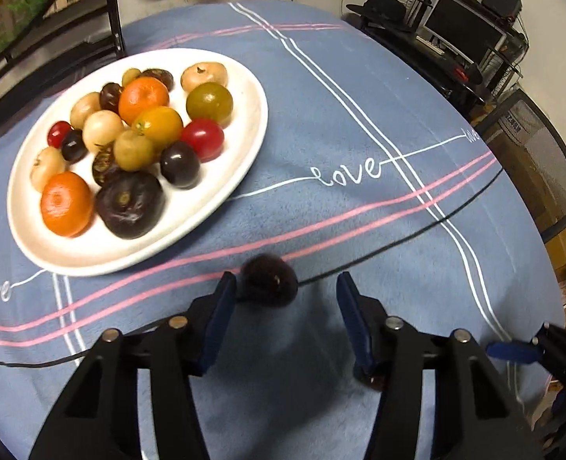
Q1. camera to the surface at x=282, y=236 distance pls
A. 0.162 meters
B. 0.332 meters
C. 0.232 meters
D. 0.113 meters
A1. A

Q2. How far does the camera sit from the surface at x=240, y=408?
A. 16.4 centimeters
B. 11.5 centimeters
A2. B

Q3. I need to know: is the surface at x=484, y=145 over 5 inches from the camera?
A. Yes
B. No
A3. A

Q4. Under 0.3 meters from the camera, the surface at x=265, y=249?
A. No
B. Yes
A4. B

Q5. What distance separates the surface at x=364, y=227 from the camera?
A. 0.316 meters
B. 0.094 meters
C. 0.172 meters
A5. C

